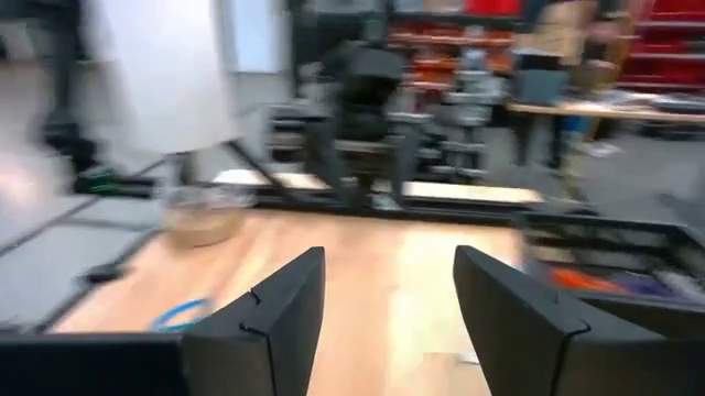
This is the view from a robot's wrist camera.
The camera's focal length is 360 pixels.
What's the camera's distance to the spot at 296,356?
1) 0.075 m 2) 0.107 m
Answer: 1)
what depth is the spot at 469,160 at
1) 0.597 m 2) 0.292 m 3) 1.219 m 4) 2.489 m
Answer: 4)
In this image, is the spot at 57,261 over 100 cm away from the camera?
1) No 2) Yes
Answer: 2)
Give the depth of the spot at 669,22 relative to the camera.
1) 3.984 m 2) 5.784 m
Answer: 1)
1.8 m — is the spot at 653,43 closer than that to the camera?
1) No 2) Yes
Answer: 1)
